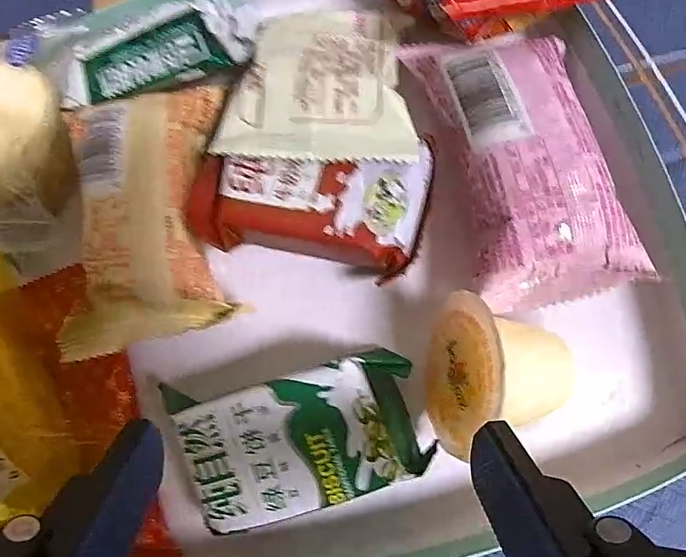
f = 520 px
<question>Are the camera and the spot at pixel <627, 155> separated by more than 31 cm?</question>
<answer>No</answer>
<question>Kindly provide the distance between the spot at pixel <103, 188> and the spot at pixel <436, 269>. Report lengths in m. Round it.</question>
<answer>0.11 m</answer>
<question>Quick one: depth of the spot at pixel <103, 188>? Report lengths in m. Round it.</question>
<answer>0.15 m</answer>
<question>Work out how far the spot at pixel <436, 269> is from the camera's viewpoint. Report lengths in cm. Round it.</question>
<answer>17 cm</answer>
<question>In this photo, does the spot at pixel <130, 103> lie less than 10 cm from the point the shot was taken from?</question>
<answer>No</answer>
